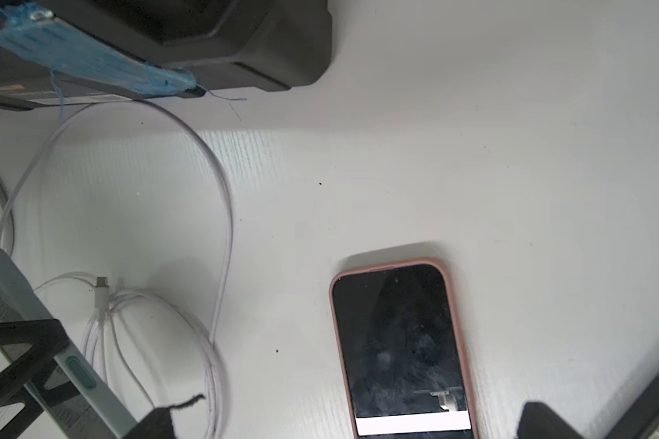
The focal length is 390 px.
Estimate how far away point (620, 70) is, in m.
0.194
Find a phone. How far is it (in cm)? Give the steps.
Location: (397, 328)
Opposite edges: (352, 417), (471, 395)
Span in the image = sqrt((471 - 352)^2 + (417 - 395)^2) = 121 px
Actual span: about 7.3 cm
Distance = focal length * actual span / span in the image = 390 * 7.3 / 121 = 23.5 cm
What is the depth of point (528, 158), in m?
0.209
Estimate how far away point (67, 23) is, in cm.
13.8
